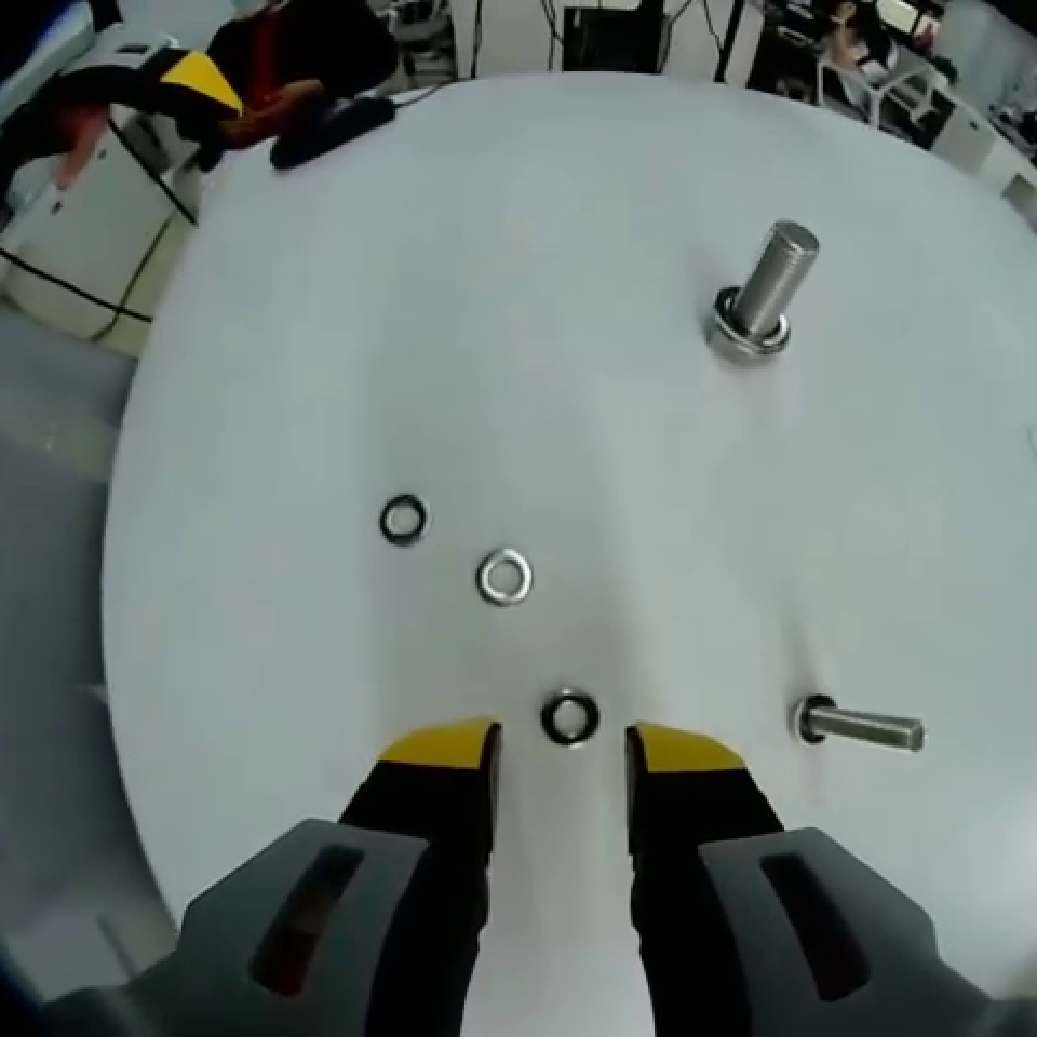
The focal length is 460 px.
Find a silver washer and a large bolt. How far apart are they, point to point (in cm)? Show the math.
Silver washer: at (506, 556), depth ≈ 15.4 cm
Large bolt: at (750, 329), depth ≈ 15.7 cm
Offset in the image plane ≈ 13.0 cm
Depth offset = 15.7 - 15.4 = 0.3 cm
Distance = √(offset in the image plane² + depth offset²) = √(13.0² + 0.3²) = 13.0 cm
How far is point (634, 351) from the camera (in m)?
0.176
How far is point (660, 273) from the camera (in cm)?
18.9
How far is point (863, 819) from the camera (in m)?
0.123
